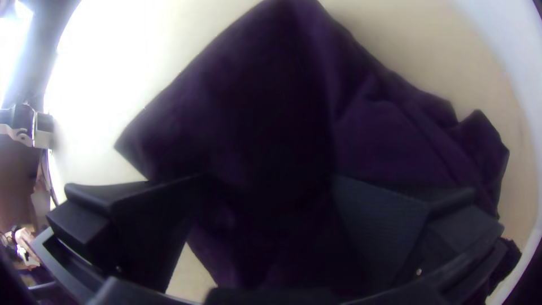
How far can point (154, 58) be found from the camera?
171 millimetres

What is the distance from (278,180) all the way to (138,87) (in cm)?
17.4

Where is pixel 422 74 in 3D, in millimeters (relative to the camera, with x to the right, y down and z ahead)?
(130, -48, 125)

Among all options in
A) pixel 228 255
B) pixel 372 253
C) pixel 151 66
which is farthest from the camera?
pixel 151 66

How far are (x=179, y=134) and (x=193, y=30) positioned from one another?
11.6 centimetres

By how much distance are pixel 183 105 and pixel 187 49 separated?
3.23 inches

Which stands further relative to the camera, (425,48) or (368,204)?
(425,48)

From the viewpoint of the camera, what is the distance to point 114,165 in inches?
6.53

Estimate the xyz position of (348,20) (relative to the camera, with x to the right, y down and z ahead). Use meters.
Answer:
(0.068, -0.096, 0.141)

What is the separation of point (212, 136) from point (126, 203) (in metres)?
0.075

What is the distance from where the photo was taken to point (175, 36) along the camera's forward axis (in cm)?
16.9

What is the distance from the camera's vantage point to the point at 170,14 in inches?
6.97

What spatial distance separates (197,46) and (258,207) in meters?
0.148

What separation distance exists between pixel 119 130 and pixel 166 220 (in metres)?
0.171

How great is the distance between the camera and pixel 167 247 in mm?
61

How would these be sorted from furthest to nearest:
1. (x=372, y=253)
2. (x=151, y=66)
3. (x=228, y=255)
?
(x=151, y=66) → (x=228, y=255) → (x=372, y=253)

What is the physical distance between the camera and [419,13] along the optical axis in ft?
0.425

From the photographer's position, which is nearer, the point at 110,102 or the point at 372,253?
the point at 372,253

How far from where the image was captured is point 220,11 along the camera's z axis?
0.163 meters

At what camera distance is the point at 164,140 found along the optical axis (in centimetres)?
11.2

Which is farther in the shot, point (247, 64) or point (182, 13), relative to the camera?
point (182, 13)

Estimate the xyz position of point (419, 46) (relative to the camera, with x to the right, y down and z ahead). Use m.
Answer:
(0.136, -0.076, 0.127)

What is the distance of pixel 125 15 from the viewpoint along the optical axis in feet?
0.661
